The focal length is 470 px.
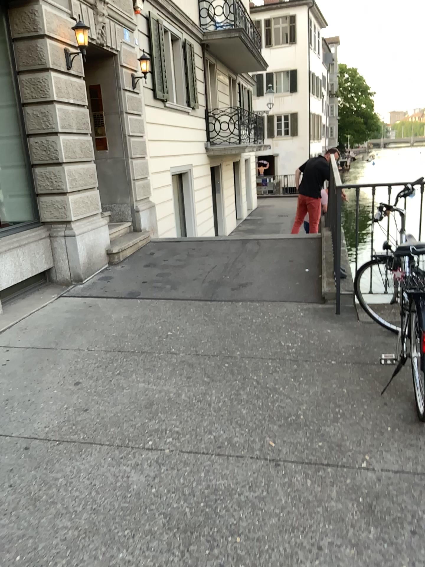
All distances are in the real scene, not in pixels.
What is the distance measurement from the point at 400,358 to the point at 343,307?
1.41 metres

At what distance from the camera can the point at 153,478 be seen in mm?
2188

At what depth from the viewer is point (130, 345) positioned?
3.69 metres

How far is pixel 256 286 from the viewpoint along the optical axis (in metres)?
4.95

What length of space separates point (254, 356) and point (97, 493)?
160cm

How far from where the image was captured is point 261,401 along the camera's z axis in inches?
111

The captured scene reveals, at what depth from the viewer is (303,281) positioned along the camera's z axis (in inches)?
196

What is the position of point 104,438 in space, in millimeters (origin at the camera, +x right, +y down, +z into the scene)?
(-577, 827, 2502)

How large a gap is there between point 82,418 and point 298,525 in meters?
1.37

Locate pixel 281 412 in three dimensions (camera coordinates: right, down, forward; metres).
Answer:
(0.38, 0.74, 2.69)

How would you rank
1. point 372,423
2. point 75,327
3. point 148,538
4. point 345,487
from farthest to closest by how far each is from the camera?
1. point 75,327
2. point 372,423
3. point 345,487
4. point 148,538

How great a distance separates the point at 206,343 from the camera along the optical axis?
12.0 ft

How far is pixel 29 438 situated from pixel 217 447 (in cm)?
102

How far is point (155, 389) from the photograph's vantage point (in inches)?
117

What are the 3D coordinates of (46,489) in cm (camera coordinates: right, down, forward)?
(-76, 94, 215)

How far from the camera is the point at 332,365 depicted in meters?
3.23

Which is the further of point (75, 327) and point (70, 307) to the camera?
point (70, 307)

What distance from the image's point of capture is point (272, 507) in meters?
1.99

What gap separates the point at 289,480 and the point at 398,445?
62cm

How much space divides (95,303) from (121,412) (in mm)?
2189

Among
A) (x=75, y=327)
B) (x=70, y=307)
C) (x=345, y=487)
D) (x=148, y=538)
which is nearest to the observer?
(x=148, y=538)

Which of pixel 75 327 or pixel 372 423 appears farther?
pixel 75 327

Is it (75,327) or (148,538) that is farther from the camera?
(75,327)
